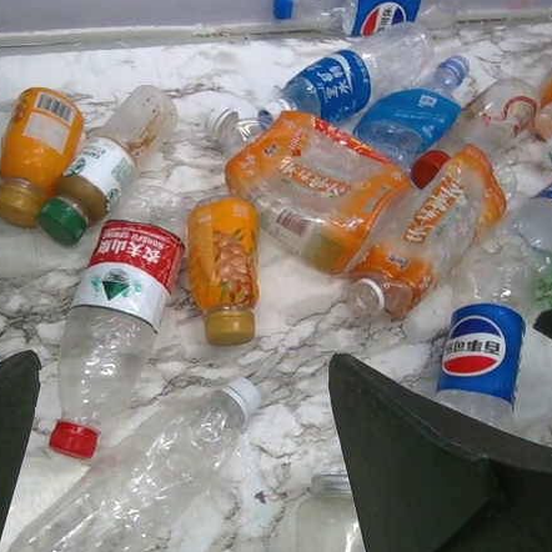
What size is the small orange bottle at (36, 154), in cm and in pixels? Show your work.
True size: about 12.5 cm
Endpoints: (13, 224), (57, 92)
Apparent size = sqrt((57 - 13)^2 + (224 - 92)^2) = 139 px
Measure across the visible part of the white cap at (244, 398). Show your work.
True size: about 3.0 cm
Endpoints: (232, 378), (253, 412)
Apparent size = sqrt((253 - 232)^2 + (412 - 378)^2) = 40 px
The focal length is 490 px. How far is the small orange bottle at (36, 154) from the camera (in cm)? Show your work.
Distance from the camera = focal length * true size / apparent size = 490 * 12.5 / 139 = 44.1 cm
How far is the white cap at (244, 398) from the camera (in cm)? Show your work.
Distance from the camera = focal length * true size / apparent size = 490 * 3.0 / 40 = 36.8 cm
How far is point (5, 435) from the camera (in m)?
0.125
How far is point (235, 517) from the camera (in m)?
0.355
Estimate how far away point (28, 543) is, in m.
0.335
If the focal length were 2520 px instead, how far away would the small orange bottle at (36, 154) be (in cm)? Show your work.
Distance from the camera = focal length * true size / apparent size = 2520 * 12.5 / 139 = 226.6 cm
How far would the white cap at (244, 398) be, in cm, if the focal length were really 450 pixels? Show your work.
Distance from the camera = focal length * true size / apparent size = 450 * 3.0 / 40 = 33.8 cm
